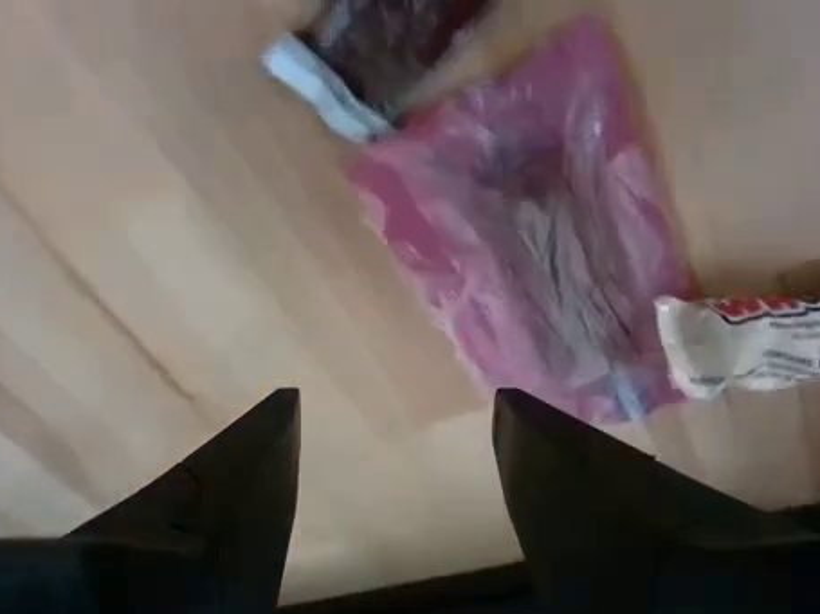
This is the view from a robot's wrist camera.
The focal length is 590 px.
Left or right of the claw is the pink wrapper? right
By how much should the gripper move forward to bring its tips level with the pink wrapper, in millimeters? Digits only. 40
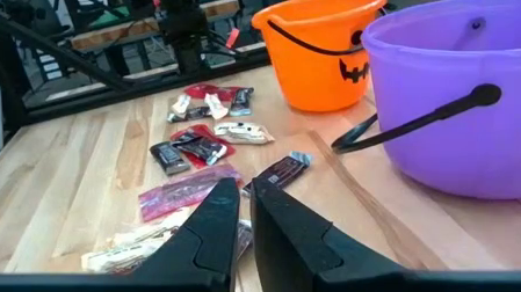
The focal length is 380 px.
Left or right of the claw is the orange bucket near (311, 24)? right
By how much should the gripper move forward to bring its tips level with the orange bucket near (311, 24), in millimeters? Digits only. 346
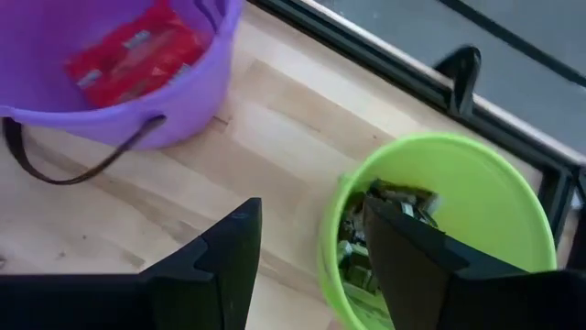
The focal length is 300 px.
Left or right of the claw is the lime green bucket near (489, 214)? right
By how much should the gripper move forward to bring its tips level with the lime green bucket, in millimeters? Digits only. 99
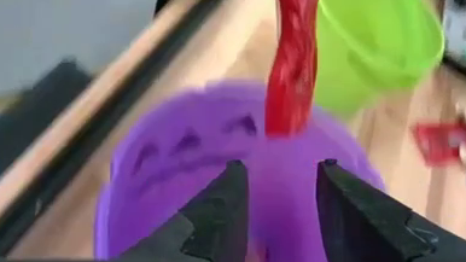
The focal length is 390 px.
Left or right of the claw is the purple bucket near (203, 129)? left
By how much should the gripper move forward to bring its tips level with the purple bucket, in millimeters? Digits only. 163
